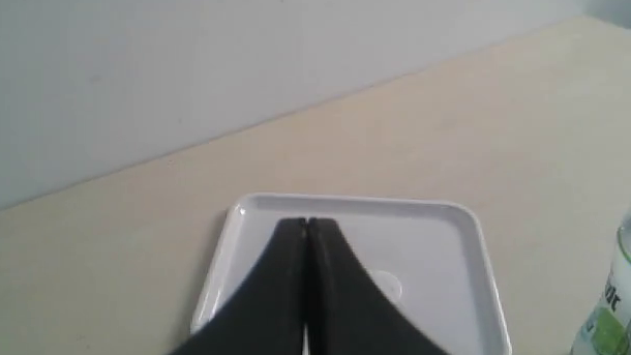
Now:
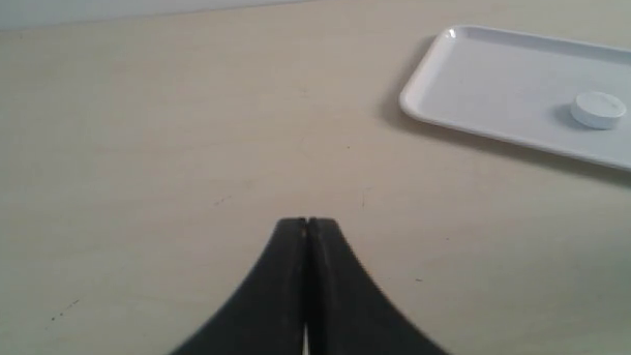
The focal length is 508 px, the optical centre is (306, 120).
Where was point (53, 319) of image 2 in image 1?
out of view
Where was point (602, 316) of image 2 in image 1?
out of view
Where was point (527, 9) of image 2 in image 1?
[309, 156]
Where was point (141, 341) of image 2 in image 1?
out of view
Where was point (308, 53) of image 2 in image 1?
[89, 272]
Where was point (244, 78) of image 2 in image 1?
[10, 335]
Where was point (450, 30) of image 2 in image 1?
[239, 206]
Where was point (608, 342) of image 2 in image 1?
out of view
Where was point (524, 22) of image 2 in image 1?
[308, 174]
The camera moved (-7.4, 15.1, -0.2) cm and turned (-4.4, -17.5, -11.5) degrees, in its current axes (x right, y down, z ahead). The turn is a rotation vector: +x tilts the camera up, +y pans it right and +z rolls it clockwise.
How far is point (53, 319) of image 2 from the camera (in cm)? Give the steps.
In image 1: out of view, so can't triangulate
Estimated depth: about 30.4 cm
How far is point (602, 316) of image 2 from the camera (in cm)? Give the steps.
In image 1: out of view, so can't triangulate
Estimated depth: about 28.9 cm
